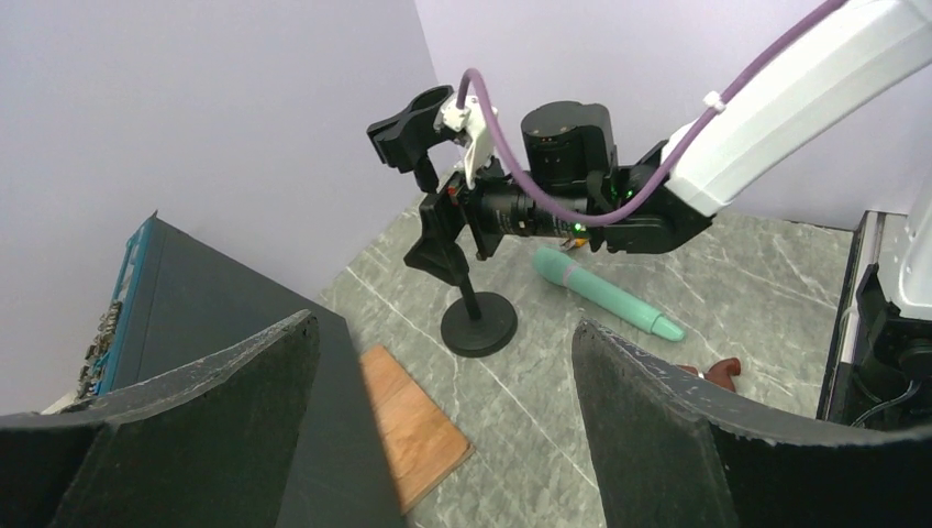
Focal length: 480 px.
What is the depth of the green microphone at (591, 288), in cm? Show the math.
True span ≈ 22.8 cm
Opposite edges: (534, 254), (678, 340)
Span in pixels = √((678 − 534)² + (340 − 254)²) = 168 px
Depth = focal length × true span ÷ span in pixels = 480 × 22.8 ÷ 168 = 65.1 cm
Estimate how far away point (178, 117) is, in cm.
58.8
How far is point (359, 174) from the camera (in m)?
0.835
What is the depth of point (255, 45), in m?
0.639
